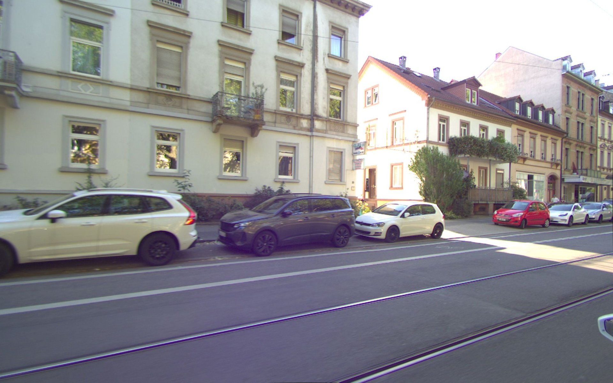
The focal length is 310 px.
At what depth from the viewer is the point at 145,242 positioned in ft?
23.0

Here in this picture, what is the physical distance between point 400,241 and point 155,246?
8.33 m

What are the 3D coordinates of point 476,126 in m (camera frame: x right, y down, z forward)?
(13.84, -5.33, 25.91)

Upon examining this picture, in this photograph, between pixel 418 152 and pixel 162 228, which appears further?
pixel 418 152

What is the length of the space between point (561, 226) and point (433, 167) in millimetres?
7899

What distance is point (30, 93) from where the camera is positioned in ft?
36.2

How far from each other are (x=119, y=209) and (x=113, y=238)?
1.62m

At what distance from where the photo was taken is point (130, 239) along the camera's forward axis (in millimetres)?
6902

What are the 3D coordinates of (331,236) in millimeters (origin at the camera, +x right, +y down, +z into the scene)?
(749, 1341, 10164)

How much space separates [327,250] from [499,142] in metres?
22.0

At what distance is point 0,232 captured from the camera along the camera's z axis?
19.0 ft

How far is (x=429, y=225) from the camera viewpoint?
42.3 feet

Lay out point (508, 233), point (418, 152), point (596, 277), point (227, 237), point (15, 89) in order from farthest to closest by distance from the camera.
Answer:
point (418, 152) > point (508, 233) > point (15, 89) > point (227, 237) > point (596, 277)

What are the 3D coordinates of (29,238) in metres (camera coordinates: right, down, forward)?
(-5.34, 0.82, 6.01)

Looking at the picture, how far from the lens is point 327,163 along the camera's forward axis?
1798 cm

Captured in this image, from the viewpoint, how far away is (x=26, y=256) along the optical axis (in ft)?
19.8

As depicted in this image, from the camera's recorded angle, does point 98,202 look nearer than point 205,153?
Yes

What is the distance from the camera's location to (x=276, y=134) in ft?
53.3

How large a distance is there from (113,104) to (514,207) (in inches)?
804

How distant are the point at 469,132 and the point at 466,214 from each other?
18.3ft

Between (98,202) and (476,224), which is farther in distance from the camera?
(476,224)

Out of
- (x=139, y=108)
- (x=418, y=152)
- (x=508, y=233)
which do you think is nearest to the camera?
(x=139, y=108)

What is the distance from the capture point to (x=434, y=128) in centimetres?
2295
